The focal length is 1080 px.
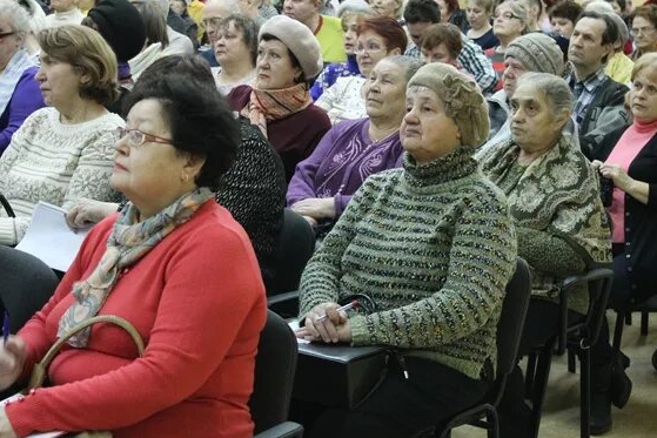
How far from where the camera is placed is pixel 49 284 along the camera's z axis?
7.73ft

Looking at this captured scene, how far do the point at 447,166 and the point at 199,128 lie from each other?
796 mm

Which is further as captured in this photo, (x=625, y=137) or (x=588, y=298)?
(x=625, y=137)

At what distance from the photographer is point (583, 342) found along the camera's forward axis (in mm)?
3410

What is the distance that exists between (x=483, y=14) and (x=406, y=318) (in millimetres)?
5982

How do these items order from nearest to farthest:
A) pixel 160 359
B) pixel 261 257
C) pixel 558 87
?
1. pixel 160 359
2. pixel 261 257
3. pixel 558 87

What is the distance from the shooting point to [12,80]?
5.04 metres

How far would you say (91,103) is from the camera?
3475 mm

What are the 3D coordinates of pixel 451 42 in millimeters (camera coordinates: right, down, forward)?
(584, -834, 5113)

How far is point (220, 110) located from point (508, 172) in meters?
1.67

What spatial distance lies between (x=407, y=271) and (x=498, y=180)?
41.3 inches

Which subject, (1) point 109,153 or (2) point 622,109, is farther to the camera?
(2) point 622,109

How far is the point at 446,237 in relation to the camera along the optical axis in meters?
2.57

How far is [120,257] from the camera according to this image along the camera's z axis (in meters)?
2.05

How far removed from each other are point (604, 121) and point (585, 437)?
6.17ft

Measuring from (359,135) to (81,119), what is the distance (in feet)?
3.18

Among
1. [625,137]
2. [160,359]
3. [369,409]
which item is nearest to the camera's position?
[160,359]

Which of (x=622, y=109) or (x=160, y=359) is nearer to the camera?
(x=160, y=359)

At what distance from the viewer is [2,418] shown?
185 cm

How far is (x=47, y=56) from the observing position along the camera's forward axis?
3439mm

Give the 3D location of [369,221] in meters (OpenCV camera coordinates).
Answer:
(0.10, 0.01, 2.72)

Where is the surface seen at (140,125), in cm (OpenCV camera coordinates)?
(-36, -18, 206)

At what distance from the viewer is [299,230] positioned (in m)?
3.06
